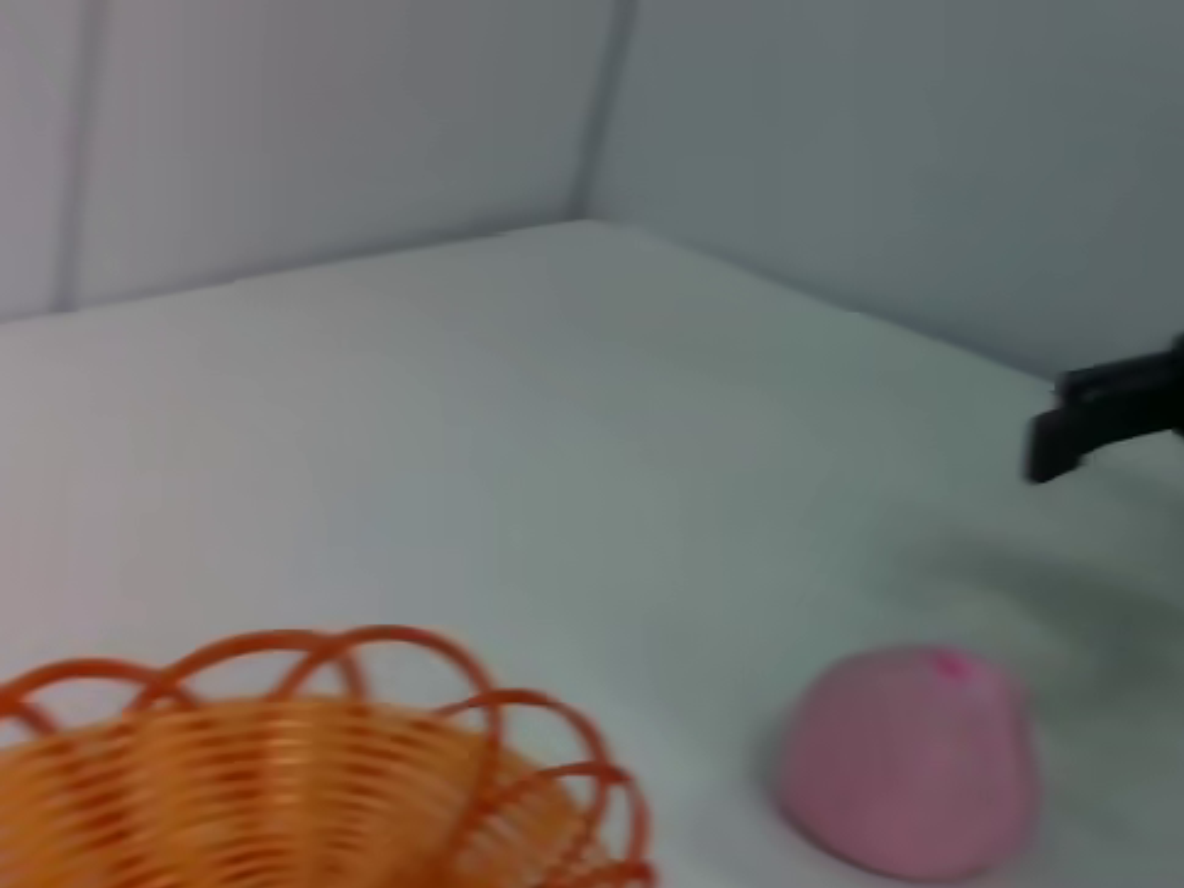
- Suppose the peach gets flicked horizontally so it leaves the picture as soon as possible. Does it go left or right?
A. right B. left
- A.
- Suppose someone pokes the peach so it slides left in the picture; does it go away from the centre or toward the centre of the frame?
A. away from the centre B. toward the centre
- B.
